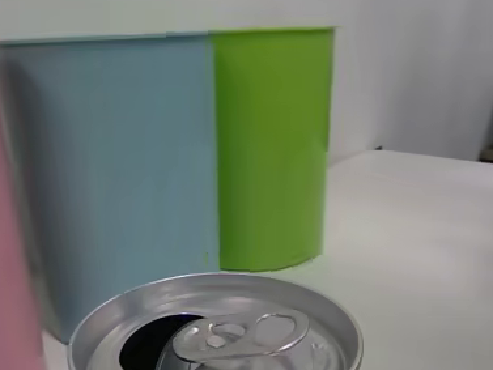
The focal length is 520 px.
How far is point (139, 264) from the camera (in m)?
0.360
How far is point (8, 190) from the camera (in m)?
0.288
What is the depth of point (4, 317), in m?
0.284
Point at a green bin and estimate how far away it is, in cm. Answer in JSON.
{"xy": [271, 102], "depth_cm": 44.0}
